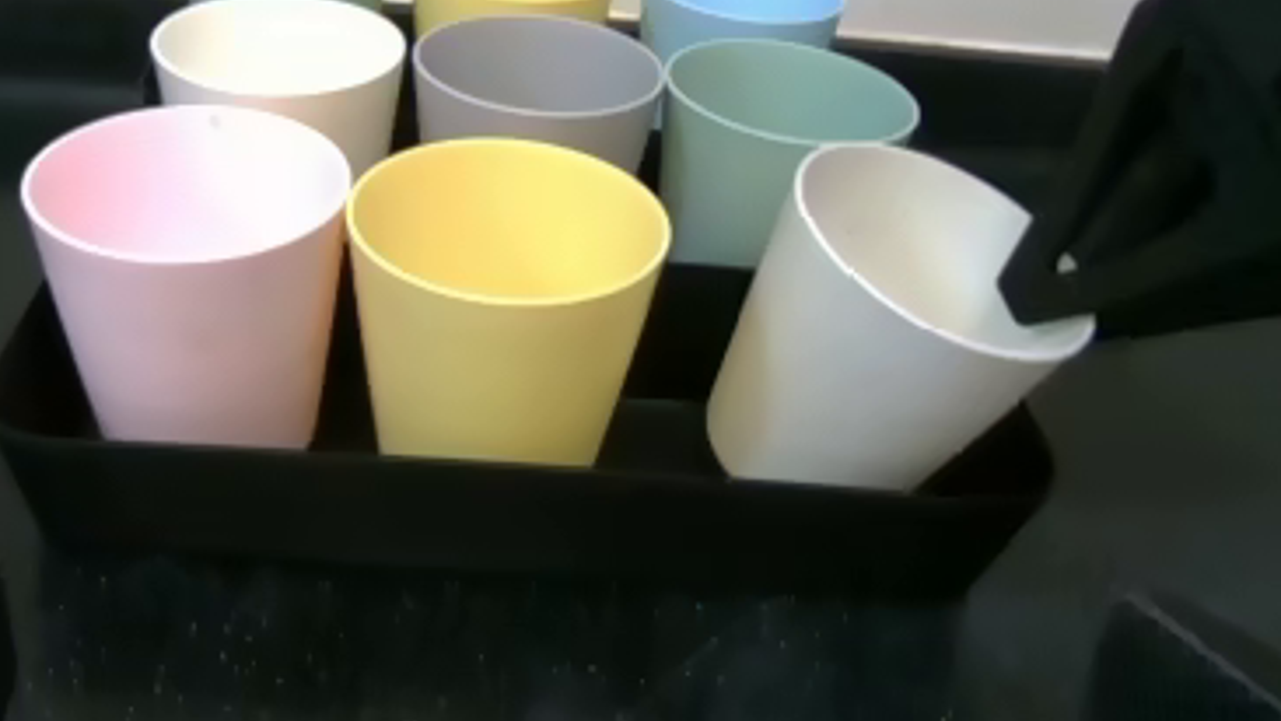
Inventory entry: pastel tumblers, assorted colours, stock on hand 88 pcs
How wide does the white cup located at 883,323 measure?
0.065 metres
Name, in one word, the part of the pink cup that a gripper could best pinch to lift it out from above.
Rim
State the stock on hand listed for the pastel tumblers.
88 pcs
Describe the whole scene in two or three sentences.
Several pastel cups in pink, yellow, white, grey, green and blue stand in rows, with the front ones in a black tray on a dark speckled surface. A black gripper reaches in from the right, its tip at the rim of a front cup that leans to one side.
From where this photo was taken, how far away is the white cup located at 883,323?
0.245 metres
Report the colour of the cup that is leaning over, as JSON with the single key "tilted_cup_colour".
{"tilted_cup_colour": "white"}
